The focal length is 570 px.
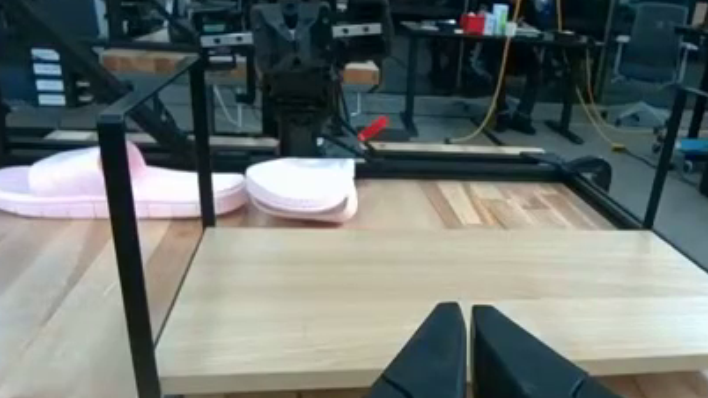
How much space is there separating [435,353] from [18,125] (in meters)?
0.83

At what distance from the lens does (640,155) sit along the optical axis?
411.5 centimetres

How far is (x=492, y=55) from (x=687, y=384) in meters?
4.47

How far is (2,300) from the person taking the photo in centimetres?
46.0

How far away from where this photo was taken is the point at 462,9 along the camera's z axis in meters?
4.64

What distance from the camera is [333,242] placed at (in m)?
0.47

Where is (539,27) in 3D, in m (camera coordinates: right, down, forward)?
(1.506, -1.387, 4.555)

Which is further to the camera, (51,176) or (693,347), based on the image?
(51,176)

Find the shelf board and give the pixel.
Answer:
[464, 298]

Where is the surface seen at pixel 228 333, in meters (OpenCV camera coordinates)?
(-0.072, 0.079, 0.343)

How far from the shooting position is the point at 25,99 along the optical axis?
179.1 centimetres

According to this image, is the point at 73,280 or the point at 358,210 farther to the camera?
the point at 358,210

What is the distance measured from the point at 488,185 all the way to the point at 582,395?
0.70 meters

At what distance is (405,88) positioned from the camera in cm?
471.5

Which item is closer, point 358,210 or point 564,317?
point 564,317

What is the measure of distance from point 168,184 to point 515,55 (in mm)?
4346

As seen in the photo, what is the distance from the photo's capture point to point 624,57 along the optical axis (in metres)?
4.57

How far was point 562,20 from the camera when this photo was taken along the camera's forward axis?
15.008 ft
